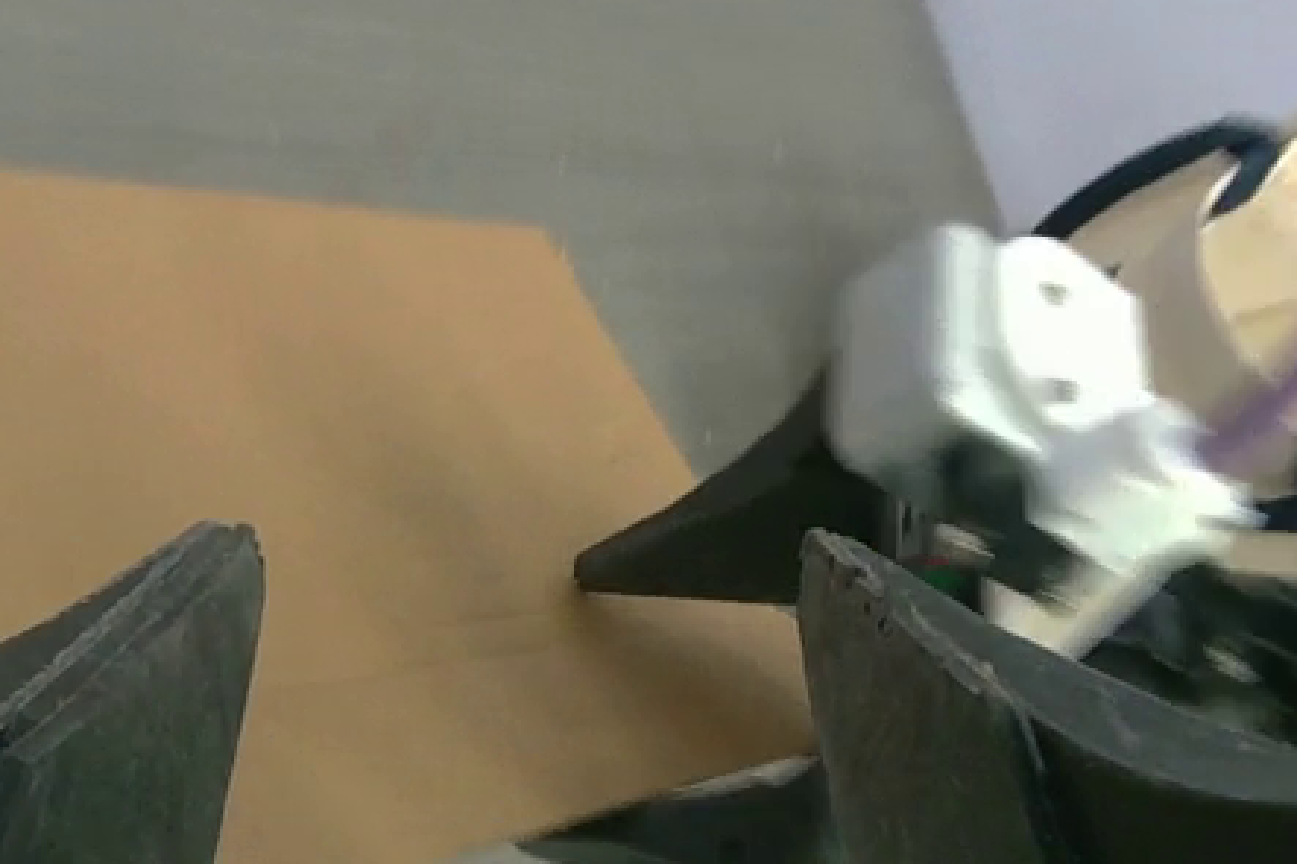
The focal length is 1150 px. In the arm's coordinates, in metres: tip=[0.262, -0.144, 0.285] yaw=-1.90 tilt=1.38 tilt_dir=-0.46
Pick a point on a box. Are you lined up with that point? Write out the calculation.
Box: at (45, 370)
Spot straight below the gripper: (19, 791)
Gap right in the image ≈ -0.033 m, ignoring height (the point only appears right of the landing spot because of the viewpoint)
Gap up in the image ≈ 0.092 m
Image right, in the arm's axes = (cos(yaw), sin(yaw)) = (cos(-1.90), sin(-1.90)) = (-0.323, -0.946)
Image up, in the arm's axes = (-sin(yaw), cos(yaw)) = (0.946, -0.323)
Move = gap right * image right + gap up * image up = -0.033 * (-0.323, -0.946) + 0.092 * (0.946, -0.323) = (0.098, 0.002) m
New position = tip + move = (0.262, -0.144) + (0.098, 0.002) = (0.360, -0.142) m
Distance to move = sqrt(0.098^2 + 0.002^2) = 0.098 m
Lined up (within 0.02 m)? 0.098 >= 0.02, so no
